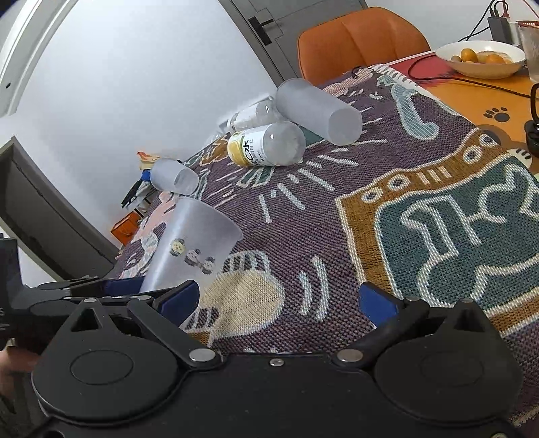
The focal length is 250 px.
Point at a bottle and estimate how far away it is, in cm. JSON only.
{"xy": [278, 143], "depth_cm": 32.5}
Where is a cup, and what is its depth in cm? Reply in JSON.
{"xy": [319, 111], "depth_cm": 31.2}
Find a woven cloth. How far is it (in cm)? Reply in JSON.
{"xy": [423, 207], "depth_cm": 18.7}
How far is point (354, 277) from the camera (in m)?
0.19
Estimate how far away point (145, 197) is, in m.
2.04
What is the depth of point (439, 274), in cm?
14.7
